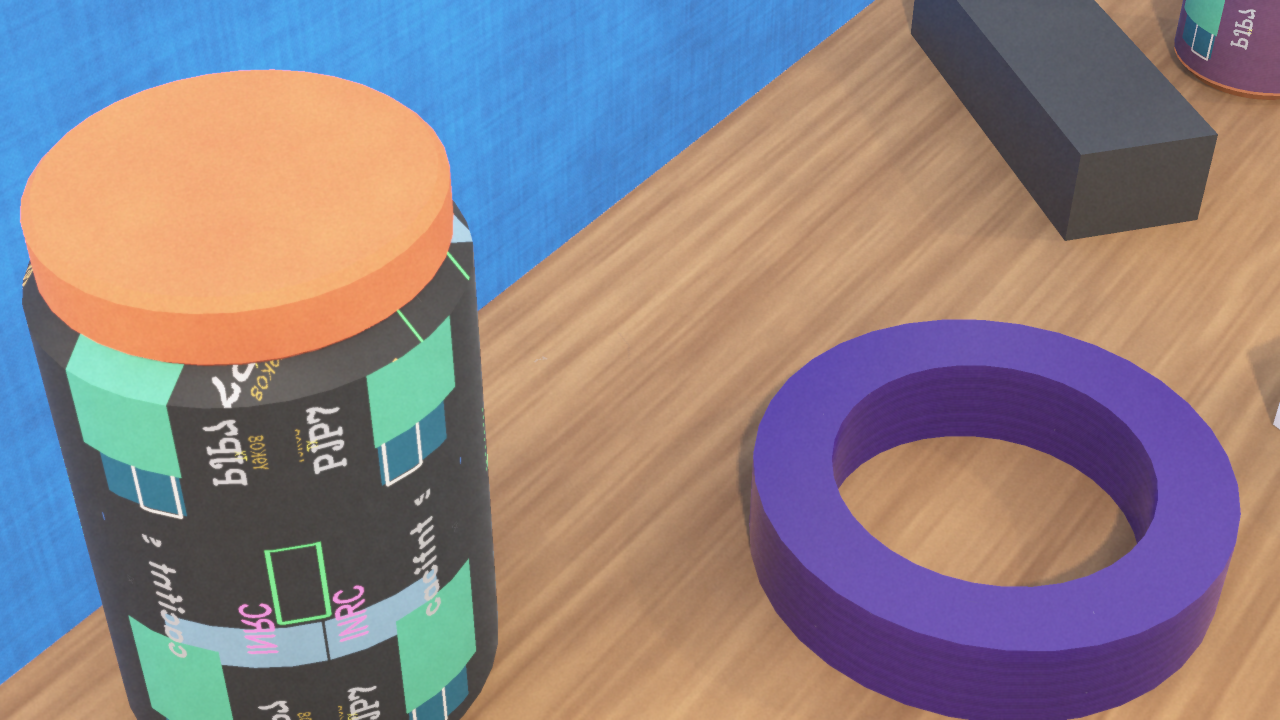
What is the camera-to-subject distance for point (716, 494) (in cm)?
46.1

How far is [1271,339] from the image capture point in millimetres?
510

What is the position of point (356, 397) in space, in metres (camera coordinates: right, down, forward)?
(-0.050, 0.007, 0.325)

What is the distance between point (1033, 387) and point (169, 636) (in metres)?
0.222

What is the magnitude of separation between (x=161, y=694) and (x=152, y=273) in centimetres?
10.5

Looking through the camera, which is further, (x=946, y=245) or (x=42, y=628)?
(x=42, y=628)

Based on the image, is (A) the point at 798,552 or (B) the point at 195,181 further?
(A) the point at 798,552

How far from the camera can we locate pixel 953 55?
60.4 cm

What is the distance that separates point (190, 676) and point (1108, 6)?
0.429 meters

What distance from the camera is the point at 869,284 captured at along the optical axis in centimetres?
52.8

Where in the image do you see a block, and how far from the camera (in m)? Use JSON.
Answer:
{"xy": [1072, 110], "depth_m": 0.544}

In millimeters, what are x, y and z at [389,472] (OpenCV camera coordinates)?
(-46, 21, 340)

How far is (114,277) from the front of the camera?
312 millimetres

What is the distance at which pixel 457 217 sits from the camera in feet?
1.170

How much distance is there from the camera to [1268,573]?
1.448ft

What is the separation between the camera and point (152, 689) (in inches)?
14.86

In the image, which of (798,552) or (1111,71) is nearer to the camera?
(798,552)

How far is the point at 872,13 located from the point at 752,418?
8.71 inches
